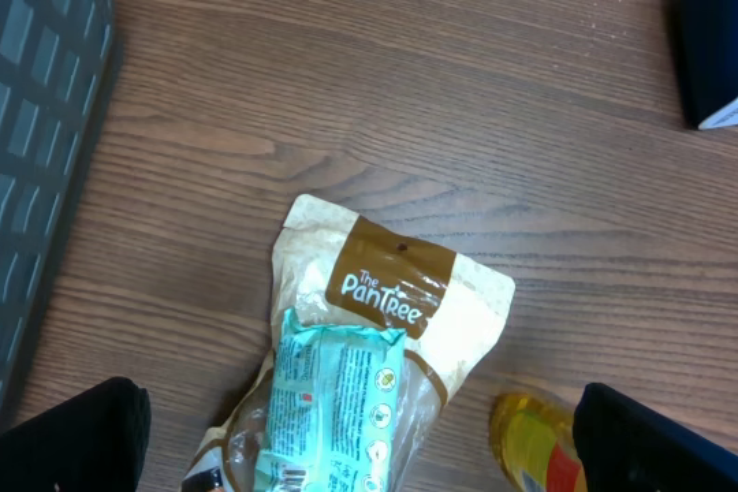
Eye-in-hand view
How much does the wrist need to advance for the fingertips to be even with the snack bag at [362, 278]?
approx. 164 mm

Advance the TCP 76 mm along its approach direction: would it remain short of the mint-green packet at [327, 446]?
yes

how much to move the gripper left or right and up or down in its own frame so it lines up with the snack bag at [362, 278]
right by 5 mm, down by 64 mm

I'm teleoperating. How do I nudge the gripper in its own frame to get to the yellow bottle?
right by 106 mm, down by 140 mm, forward by 120 mm

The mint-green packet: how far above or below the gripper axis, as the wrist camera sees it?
down by 137 mm

